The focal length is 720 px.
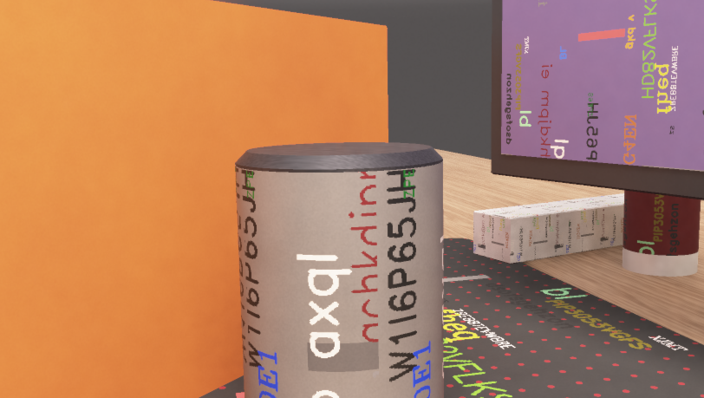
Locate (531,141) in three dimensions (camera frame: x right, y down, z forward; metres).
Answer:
(0.094, -0.030, 0.377)

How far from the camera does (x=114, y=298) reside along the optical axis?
27.3 cm

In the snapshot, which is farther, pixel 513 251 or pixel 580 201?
pixel 580 201

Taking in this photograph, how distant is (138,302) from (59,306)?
0.116 feet

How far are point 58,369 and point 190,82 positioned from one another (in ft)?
0.402

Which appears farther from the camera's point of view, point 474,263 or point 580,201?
point 580,201

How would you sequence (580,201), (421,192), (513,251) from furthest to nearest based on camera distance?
1. (580,201)
2. (513,251)
3. (421,192)

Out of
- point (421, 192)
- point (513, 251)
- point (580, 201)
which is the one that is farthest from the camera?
point (580, 201)

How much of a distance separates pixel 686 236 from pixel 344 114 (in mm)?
272

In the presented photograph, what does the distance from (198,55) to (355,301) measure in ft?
0.443

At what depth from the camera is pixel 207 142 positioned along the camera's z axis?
309 millimetres

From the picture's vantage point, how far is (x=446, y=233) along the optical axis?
683 mm

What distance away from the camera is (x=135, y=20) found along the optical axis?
273 mm

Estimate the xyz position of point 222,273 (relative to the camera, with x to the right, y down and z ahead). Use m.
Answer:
(-0.058, 0.033, 0.322)

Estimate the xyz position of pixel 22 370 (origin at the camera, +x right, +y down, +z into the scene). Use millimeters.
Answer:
(-110, 58, 242)

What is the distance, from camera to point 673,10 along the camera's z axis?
0.979 ft

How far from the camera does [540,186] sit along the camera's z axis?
3.330ft

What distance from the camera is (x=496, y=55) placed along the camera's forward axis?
395 millimetres

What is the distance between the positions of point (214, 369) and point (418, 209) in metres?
0.140

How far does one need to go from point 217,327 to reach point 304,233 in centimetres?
11.4

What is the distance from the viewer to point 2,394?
9.31 inches

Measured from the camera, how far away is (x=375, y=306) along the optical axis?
0.755ft
